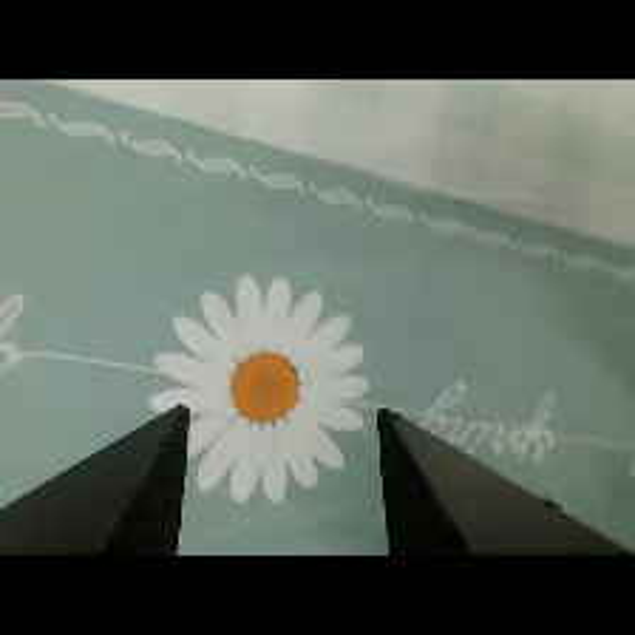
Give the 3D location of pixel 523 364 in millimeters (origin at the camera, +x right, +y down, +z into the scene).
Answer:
(138, 22, 413)

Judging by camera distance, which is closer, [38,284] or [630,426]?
[38,284]

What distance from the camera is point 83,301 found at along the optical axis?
332 millimetres

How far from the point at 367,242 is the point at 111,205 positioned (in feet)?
0.46

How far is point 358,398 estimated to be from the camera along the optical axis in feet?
1.24

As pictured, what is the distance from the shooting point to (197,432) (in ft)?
1.14

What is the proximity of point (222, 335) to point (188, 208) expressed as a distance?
0.223 ft

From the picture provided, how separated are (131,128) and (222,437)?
0.16 m

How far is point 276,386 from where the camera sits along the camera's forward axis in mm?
362

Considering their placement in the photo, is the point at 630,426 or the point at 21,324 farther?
the point at 630,426

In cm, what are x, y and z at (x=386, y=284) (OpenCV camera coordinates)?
(5.1, -2.5, 38.5)

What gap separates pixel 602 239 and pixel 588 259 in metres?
0.02

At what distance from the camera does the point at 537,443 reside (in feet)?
1.36

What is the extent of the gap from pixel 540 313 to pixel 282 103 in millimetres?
200

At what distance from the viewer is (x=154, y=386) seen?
0.34 m

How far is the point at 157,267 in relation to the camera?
344 mm

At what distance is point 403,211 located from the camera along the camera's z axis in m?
0.39

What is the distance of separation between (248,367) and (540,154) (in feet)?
0.75

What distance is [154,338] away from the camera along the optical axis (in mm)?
342

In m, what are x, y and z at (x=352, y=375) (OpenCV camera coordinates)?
(0.031, 0.026, 0.376)
